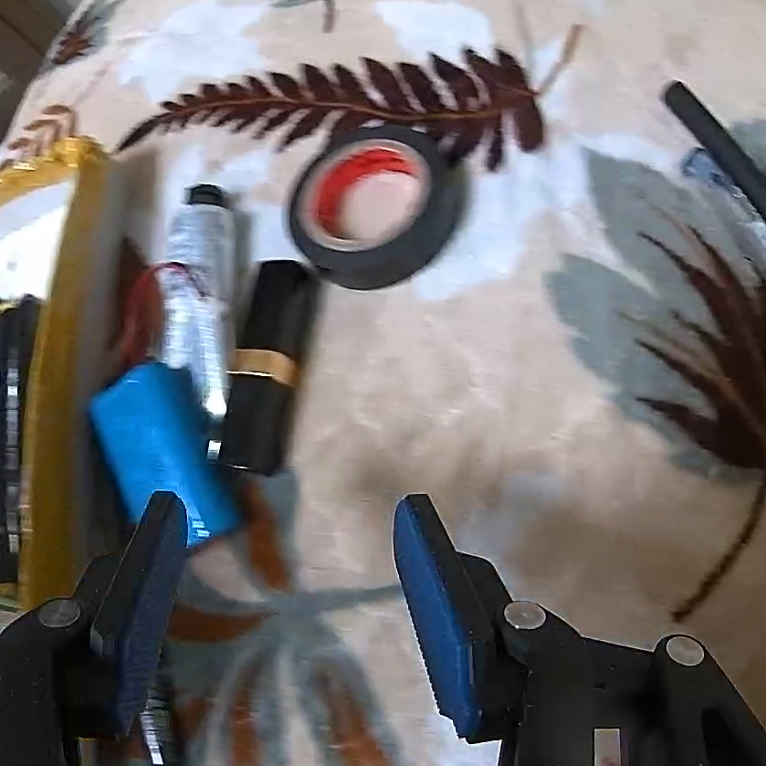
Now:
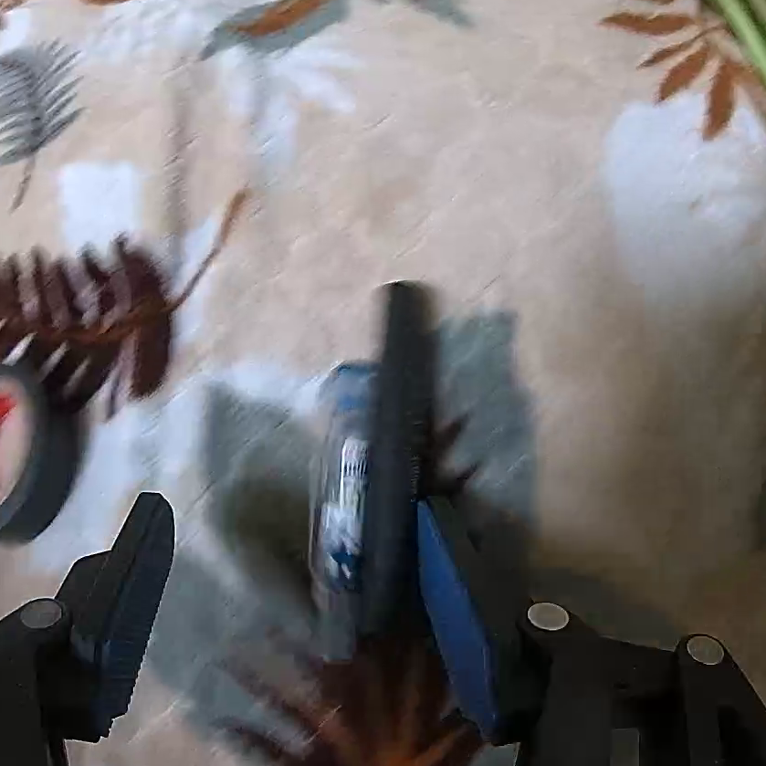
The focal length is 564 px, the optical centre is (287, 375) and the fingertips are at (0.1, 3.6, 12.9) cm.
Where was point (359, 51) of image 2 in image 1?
out of view
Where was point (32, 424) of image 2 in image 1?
[423, 169]
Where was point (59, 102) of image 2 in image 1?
out of view
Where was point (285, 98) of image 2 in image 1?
out of view
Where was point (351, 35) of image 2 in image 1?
out of view
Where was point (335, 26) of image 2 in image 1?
out of view
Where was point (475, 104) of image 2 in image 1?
out of view
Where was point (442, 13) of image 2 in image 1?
out of view
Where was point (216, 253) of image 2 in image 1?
[565, 63]
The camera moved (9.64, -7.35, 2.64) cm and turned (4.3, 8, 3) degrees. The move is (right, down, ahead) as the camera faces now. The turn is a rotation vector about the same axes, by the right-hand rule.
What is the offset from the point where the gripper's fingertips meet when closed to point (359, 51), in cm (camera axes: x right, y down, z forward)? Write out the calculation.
In image 1: out of view, so can't triangulate
Depth by eye ≈ 16.8 cm
Right of the camera ≈ 2.4 cm
Down from the camera ≈ -11.0 cm
From the fingertips = (right, down, depth) - fingertips = (2.4, -11.0, 16.8) - (0.1, 3.6, 12.9) = (2.3, -14.6, 3.9) cm
Between the fingers? no
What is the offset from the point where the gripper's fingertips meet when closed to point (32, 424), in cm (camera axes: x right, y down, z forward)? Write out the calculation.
In image 1: (423, 169)
Lens distortion: too large to triangulate
Depth by eye ≈ 16.0 cm
Right of the camera ≈ -7.8 cm
Down from the camera ≈ 1.5 cm
From the fingertips = (right, down, depth) - fingertips = (-7.8, 1.5, 16.0) - (0.1, 3.6, 12.9) = (-7.9, -2.1, 3.1) cm
Between the fingers? no
